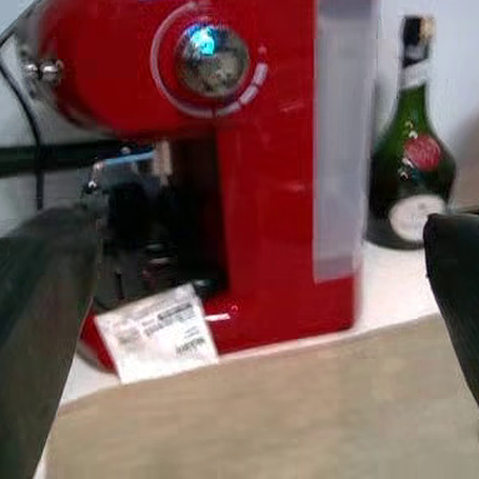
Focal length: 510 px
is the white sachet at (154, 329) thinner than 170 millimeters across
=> yep
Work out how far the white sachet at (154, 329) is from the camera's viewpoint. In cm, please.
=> 37.7 centimeters
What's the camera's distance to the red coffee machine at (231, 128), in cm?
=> 35.3 centimeters
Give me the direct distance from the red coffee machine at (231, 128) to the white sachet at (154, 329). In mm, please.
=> 158 millimeters
